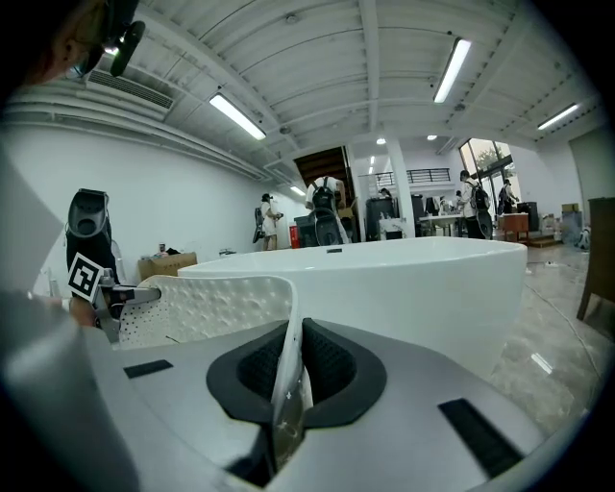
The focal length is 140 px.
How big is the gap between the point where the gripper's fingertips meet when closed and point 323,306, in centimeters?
25.6

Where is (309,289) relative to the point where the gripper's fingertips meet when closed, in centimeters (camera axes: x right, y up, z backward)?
(1.6, -5.4, -24.0)

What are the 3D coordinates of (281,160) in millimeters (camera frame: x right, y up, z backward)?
(-598, 2018, -3140)

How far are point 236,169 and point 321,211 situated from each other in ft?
8.22

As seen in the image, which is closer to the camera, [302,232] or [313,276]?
[313,276]

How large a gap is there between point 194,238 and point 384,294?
2.84m

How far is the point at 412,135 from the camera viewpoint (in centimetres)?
218.0

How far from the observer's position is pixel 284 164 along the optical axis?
355.1 cm

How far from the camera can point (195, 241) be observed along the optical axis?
85.38 inches

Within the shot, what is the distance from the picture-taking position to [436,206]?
98.70 inches

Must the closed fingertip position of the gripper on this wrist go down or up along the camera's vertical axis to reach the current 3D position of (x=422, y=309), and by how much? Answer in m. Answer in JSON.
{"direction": "down", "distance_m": 0.094}

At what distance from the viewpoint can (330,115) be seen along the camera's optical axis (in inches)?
83.06

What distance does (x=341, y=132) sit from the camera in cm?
255.8

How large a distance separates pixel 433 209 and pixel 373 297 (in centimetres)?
356.7

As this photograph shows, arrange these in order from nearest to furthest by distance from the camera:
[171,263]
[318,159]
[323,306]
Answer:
[323,306]
[171,263]
[318,159]

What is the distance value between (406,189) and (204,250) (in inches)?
153.23

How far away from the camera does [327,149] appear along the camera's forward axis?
2.93 meters

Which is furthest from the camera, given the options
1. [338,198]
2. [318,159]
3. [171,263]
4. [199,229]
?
[318,159]

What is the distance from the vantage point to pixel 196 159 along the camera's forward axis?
7.045ft

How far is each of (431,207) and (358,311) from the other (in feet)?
11.87

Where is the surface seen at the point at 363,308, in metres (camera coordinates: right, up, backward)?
(0.133, -0.147, -0.310)

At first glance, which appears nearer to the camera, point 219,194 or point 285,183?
point 219,194

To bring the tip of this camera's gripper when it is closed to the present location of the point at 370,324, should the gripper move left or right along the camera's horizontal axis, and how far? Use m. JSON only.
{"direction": "right", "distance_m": 0.160}

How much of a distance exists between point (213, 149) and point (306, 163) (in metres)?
2.22

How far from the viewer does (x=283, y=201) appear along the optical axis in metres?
5.26

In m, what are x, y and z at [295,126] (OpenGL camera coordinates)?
(-0.207, 2.298, -2.326)

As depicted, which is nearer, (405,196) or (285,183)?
(405,196)
